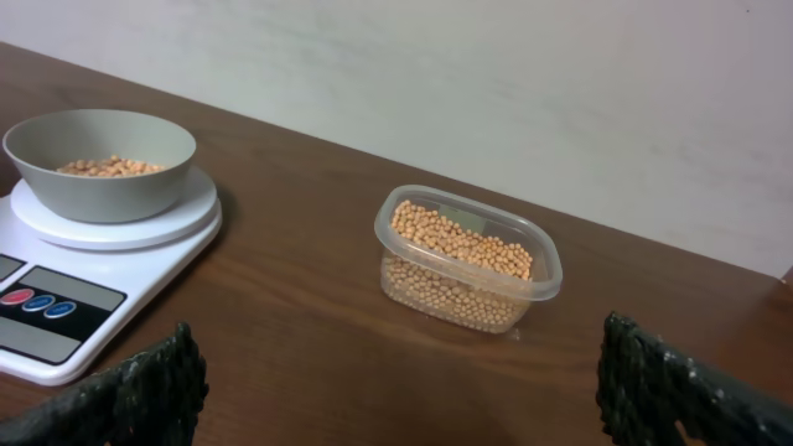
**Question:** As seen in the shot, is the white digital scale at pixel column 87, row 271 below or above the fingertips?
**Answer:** Above

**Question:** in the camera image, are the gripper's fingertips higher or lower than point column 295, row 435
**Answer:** Higher

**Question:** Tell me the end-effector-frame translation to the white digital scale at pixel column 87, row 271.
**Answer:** 8.2 inches to the left / 2.9 inches down / 6.2 inches forward

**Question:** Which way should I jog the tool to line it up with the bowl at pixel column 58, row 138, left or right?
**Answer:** Left

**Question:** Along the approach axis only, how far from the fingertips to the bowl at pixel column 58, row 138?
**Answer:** 9.5 inches

